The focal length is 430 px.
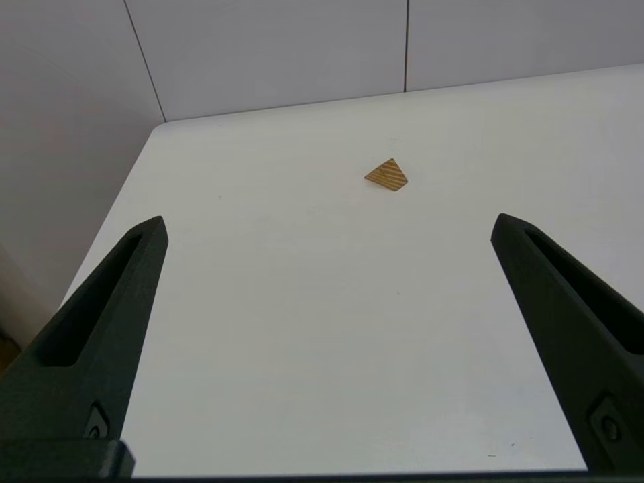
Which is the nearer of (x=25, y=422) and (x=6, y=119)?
(x=25, y=422)

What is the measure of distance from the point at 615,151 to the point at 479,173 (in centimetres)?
16.6

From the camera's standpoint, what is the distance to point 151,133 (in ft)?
2.255

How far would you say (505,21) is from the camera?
65.9cm

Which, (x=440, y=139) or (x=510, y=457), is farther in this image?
(x=440, y=139)

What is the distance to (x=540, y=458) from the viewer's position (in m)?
0.268

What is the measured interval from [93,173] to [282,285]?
1.846ft

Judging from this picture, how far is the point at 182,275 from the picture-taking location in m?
0.423

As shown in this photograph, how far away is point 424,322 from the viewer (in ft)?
1.165

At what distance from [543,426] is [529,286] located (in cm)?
22.6

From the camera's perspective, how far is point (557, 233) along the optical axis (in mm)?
423

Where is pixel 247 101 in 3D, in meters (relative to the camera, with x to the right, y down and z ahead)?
(-0.125, -0.231, 0.713)

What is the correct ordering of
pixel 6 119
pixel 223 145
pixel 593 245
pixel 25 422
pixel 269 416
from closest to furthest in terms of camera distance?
pixel 25 422 < pixel 269 416 < pixel 593 245 < pixel 223 145 < pixel 6 119

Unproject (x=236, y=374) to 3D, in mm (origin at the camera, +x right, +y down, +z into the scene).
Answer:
(-67, 103, 331)

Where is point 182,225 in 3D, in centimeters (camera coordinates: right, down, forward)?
(-16.0, -1.9, 48.7)

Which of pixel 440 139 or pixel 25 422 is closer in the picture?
pixel 25 422

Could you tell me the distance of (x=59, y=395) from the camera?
6.4cm

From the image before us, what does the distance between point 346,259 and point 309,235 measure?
0.056 m

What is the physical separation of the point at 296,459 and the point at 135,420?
0.124 meters

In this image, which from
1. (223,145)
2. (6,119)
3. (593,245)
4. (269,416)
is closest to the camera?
(269,416)

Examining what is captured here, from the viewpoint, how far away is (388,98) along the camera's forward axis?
2.323 feet

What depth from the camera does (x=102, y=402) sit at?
7.3 centimetres

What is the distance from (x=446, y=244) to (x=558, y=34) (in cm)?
47.4
